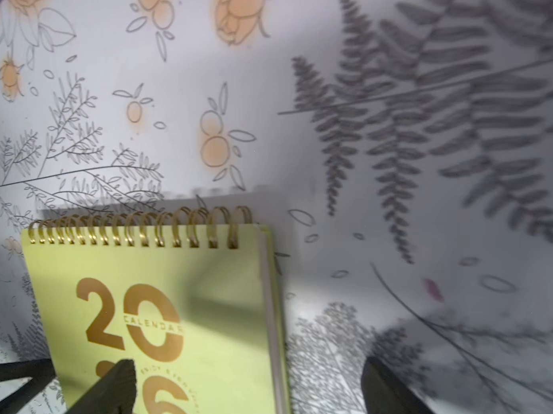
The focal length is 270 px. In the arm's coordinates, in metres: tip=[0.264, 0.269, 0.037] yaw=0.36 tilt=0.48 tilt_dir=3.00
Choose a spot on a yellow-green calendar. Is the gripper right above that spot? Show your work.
Yellow-green calendar: at (157, 289)
Where the gripper would land: (254, 357)
Offset right in the image ≈ -0.046 m
Offset up in the image ≈ 0.017 m
Image right, in the arm's axes = (cos(yaw), sin(yaw)) = (cos(0.36), sin(0.36)) = (0.936, 0.352)
Image up, in the arm's axes = (-sin(yaw), cos(yaw)) = (-0.352, 0.936)
Move = offset right · image right + offset up · image up = -0.046 · (0.936, 0.352) + 0.017 · (-0.352, 0.936) = (-0.049, 0.000) m
Goal = tip + move = (0.264, 0.269) + (-0.049, 0.000) = (0.215, 0.269) m
Distance to move = √((-0.049)² + 0.000²) = 0.049 m
Lined up (within 0.02 m)? 0.049 ≥ 0.02, so no
